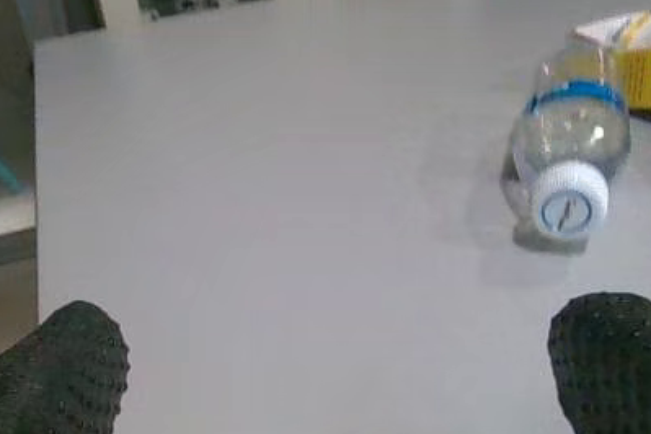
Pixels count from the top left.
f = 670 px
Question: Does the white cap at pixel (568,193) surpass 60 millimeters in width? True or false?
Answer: False

